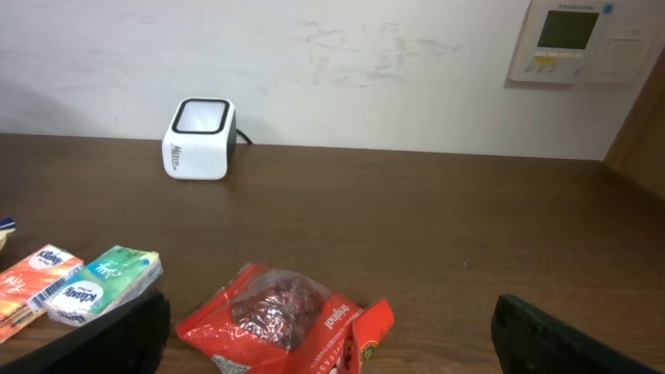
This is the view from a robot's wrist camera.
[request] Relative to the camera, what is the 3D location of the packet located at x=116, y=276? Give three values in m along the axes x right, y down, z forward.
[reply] (-0.182, 0.078, 0.286)
